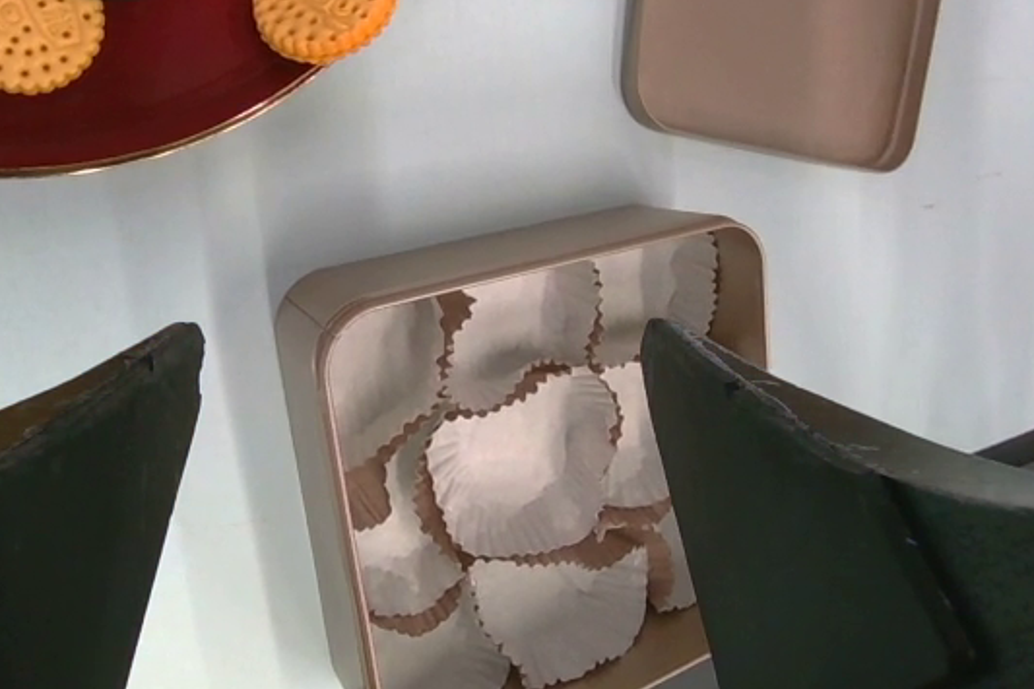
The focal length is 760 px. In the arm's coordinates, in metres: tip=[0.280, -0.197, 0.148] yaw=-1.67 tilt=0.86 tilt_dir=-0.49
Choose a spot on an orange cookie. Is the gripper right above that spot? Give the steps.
Orange cookie: at (6, 18)
Where the gripper would land: (266, 260)
Offset right in the picture ≈ -0.080 m
Offset up in the picture ≈ 0.078 m
Picture right, in the arm's axes = (cos(yaw), sin(yaw)) = (cos(-1.67), sin(-1.67)) = (-0.099, -0.995)
Picture up, in the arm's axes = (-sin(yaw), cos(yaw)) = (0.995, -0.099)
Move = offset right · picture right + offset up · picture up = -0.080 · (-0.099, -0.995) + 0.078 · (0.995, -0.099) = (0.086, 0.072) m
Goal = tip + move = (0.280, -0.197) + (0.086, 0.072) = (0.366, -0.125) m
Length of the move = √(0.086² + 0.072²) = 0.112 m
Lined up (within 0.02 m)? 0.112 ≥ 0.02, so no
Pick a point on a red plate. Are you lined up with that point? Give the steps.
Red plate: at (183, 68)
Where the gripper would land: (266, 260)
Offset right in the picture ≈ -0.029 m
Offset up in the picture ≈ 0.066 m
Picture right, in the arm's axes = (cos(yaw), sin(yaw)) = (cos(-1.67), sin(-1.67)) = (-0.099, -0.995)
Picture up, in the arm's axes = (-sin(yaw), cos(yaw)) = (0.995, -0.099)
Move = offset right · picture right + offset up · picture up = -0.029 · (-0.099, -0.995) + 0.066 · (0.995, -0.099) = (0.069, 0.022) m
Goal = tip + move = (0.280, -0.197) + (0.069, 0.022) = (0.349, -0.175) m
Length of the move = √(0.069² + 0.022²) = 0.072 m
Lined up (within 0.02 m)? 0.072 ≥ 0.02, so no
